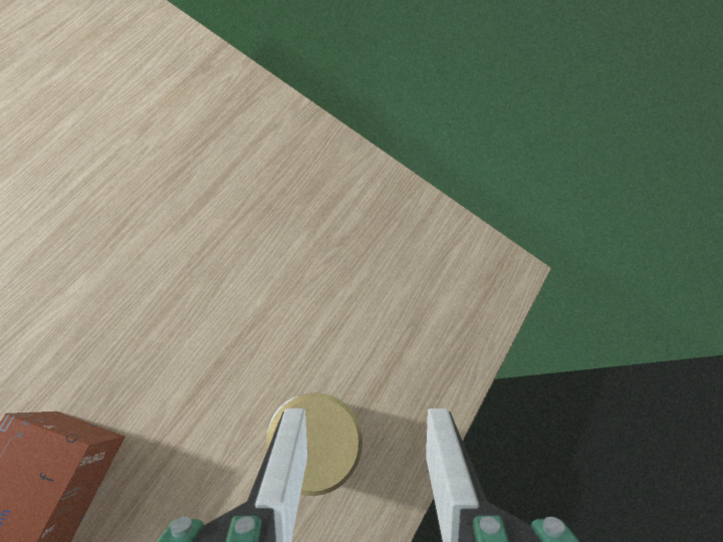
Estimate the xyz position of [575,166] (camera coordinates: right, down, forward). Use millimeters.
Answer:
(893, -437, 1814)

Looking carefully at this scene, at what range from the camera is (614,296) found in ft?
5.47

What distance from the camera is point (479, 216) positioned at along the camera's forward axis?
1.66 meters

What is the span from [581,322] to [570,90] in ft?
3.44

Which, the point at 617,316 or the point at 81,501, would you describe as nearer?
the point at 81,501

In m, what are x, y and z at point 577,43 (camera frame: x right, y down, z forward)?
(1.005, -1.057, 2.024)

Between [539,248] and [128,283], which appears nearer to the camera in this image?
[128,283]

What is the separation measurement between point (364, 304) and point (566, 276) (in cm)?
140.4

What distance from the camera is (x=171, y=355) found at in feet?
1.41

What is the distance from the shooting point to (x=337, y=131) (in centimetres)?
54.0

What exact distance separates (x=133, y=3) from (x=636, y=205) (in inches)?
75.46

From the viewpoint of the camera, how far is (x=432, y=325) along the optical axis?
491 mm

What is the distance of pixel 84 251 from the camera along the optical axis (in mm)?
443

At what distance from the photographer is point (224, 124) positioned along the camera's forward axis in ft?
1.68

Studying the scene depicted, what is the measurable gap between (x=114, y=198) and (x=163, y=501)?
1.005 feet

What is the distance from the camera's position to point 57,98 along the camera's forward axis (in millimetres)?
483

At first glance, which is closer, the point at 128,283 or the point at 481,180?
the point at 128,283
